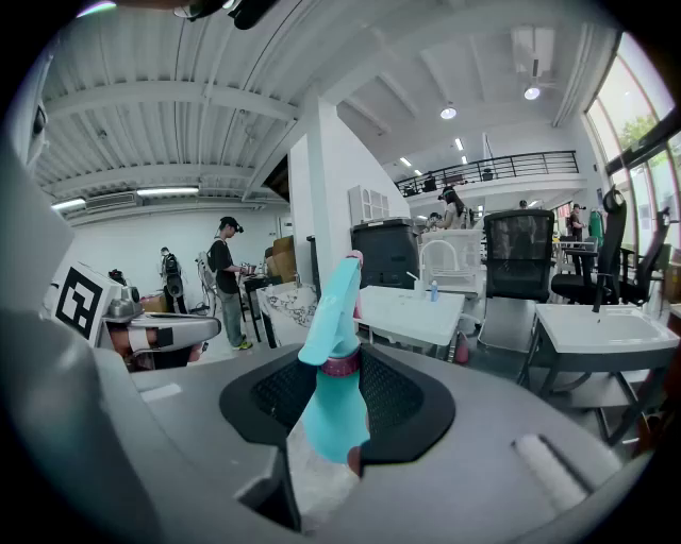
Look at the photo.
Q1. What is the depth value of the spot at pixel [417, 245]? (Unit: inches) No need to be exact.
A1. 51 in

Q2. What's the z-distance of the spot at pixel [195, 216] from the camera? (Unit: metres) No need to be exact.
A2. 3.12 m

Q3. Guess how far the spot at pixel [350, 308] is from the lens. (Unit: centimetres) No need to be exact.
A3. 10 cm

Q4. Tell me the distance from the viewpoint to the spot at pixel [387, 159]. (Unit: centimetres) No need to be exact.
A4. 570 cm

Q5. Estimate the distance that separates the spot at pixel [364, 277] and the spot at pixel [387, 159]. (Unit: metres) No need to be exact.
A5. 6.41 m

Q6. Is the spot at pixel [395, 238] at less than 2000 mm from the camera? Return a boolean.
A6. true

